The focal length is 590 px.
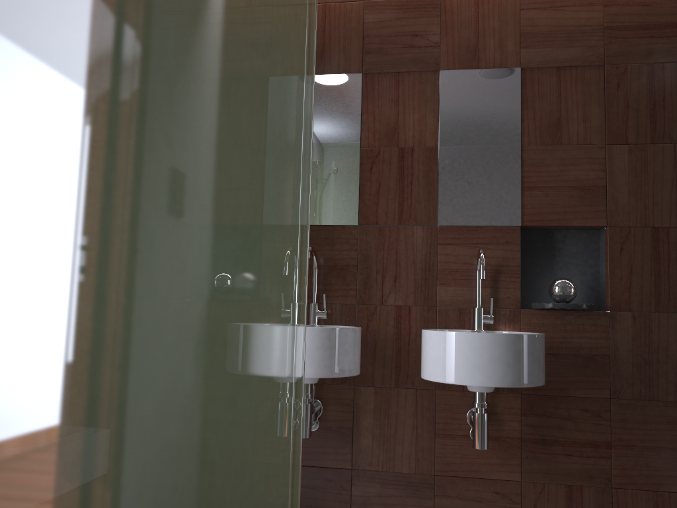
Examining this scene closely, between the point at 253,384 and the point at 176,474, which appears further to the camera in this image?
the point at 253,384

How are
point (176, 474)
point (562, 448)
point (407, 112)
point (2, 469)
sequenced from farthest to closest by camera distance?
point (407, 112) > point (562, 448) > point (176, 474) > point (2, 469)

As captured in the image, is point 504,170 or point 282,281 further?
point 504,170

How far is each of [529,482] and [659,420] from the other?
52 cm

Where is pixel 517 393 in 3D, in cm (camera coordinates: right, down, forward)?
(67, 52, 220)

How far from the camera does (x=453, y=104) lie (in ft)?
7.72

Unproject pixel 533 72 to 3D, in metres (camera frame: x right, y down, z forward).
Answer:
(0.77, -0.72, 2.32)

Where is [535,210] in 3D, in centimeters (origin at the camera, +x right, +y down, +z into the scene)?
(76, -17, 226)

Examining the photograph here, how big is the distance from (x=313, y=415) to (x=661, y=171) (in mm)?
1620

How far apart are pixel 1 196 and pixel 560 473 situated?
228 centimetres

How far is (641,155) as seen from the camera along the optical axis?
2.22m

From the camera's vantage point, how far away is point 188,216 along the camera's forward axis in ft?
1.44

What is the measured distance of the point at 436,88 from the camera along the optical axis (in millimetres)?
2374

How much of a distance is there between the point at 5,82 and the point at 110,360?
158 mm

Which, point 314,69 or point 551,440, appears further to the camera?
point 551,440

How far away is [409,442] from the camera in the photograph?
7.36ft

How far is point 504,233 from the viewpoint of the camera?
2270mm

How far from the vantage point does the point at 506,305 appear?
224 centimetres

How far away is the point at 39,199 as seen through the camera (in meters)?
0.27

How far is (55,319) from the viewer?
11.2 inches

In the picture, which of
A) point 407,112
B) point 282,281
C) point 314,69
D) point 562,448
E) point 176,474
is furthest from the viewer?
point 407,112

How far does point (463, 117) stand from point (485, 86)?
5.9 inches

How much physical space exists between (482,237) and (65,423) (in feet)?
6.93
